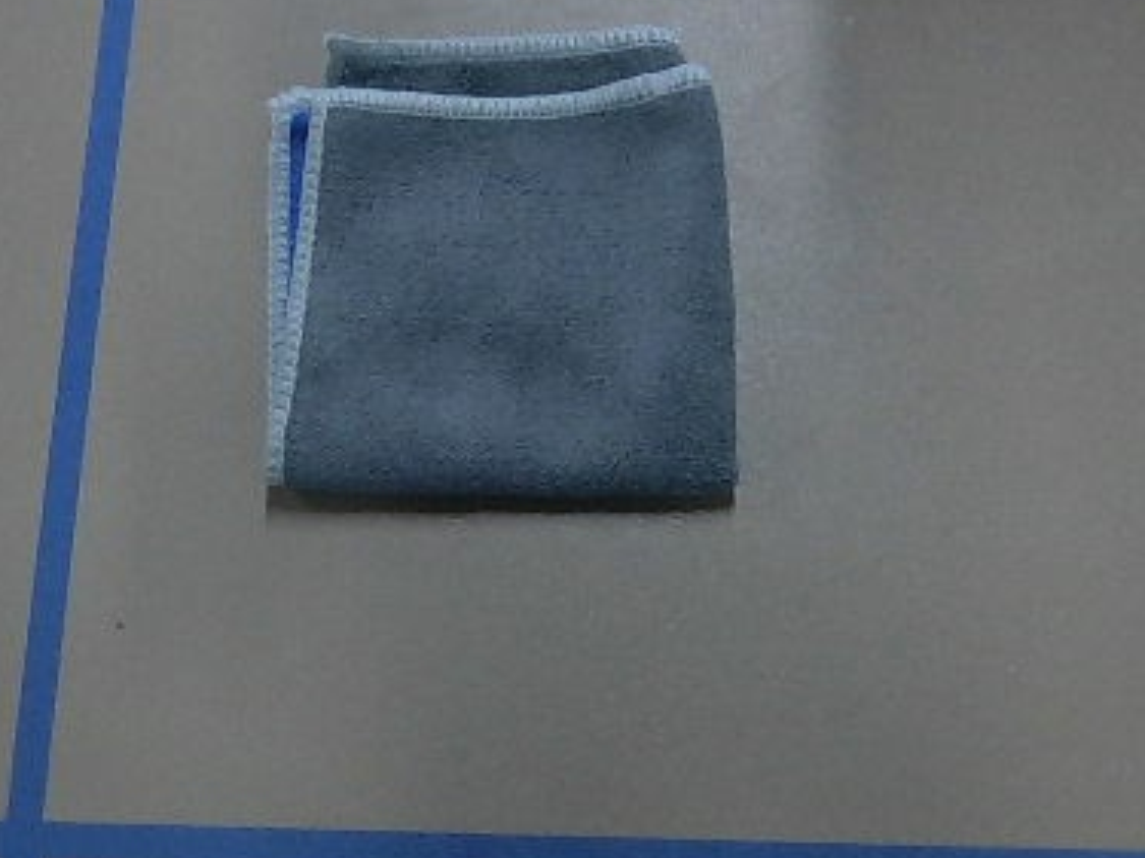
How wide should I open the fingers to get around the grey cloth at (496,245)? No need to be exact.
13 cm
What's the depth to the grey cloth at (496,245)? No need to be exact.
39 cm
